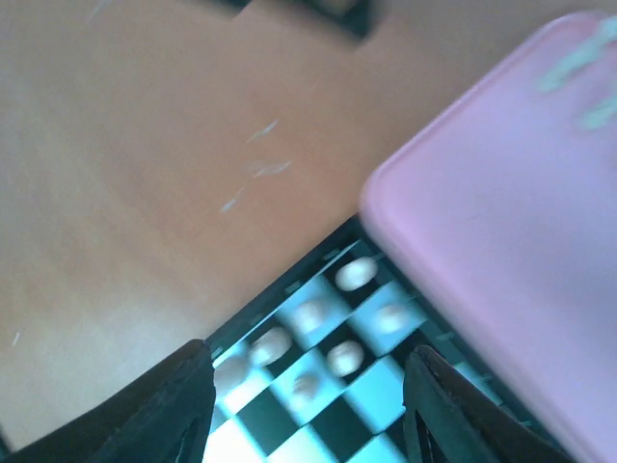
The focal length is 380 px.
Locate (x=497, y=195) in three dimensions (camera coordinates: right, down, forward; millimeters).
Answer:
(129, -24, 257)

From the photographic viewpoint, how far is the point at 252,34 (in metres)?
0.293

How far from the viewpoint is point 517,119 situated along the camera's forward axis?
265 millimetres

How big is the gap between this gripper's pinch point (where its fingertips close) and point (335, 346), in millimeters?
143

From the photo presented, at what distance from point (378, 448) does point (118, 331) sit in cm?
18.7

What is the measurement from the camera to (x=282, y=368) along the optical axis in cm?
23.3

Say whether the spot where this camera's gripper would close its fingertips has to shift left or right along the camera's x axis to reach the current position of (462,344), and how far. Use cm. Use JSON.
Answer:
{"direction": "right", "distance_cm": 9.3}

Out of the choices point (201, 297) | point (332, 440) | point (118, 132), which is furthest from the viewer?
point (118, 132)

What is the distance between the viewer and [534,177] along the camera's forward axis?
25.7 centimetres

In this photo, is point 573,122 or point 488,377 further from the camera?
point 573,122

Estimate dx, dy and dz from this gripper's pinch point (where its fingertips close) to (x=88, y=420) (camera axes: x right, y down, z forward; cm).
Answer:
(-3.3, -0.6, -4.1)

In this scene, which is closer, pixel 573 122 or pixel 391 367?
pixel 391 367

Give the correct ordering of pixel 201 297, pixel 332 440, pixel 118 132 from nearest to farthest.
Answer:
pixel 332 440 < pixel 201 297 < pixel 118 132

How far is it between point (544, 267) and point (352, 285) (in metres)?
0.128

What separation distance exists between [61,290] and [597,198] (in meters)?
0.377

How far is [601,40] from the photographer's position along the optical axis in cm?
26.3

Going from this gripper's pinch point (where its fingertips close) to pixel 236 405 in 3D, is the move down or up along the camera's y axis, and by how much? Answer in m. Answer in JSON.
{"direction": "down", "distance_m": 0.073}

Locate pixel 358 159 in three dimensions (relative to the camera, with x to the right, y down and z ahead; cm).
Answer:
(3.5, -5.1, 27.0)

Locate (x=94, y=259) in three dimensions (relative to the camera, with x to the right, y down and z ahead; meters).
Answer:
(-0.153, 0.021, 0.269)

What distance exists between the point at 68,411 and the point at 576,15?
1.494 feet

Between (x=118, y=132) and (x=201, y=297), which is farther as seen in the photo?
(x=118, y=132)

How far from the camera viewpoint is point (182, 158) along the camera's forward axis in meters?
0.278

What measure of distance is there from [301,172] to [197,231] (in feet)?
0.279

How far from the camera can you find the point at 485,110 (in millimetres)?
267

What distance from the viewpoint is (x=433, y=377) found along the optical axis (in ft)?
0.247

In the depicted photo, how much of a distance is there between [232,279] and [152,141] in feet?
0.398

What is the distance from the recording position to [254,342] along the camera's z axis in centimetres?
23.6
